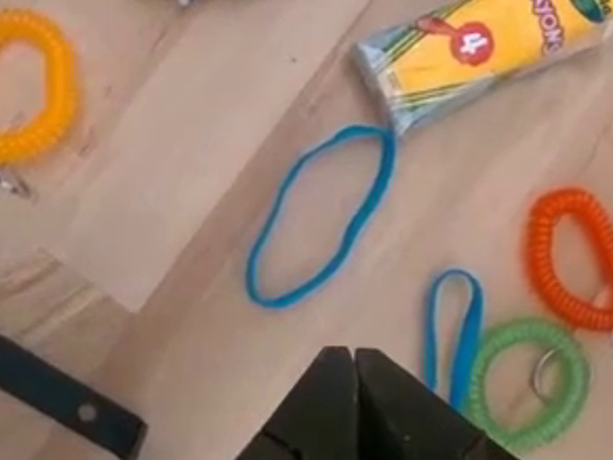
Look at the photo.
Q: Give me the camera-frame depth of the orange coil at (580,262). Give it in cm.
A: 26.3 cm
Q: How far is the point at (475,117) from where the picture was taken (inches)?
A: 10.3 in
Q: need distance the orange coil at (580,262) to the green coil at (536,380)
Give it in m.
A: 0.048 m
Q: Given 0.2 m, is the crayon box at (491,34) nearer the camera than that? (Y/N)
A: N
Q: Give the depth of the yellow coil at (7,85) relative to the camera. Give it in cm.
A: 23.6 cm
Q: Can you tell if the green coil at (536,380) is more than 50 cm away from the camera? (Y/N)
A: N
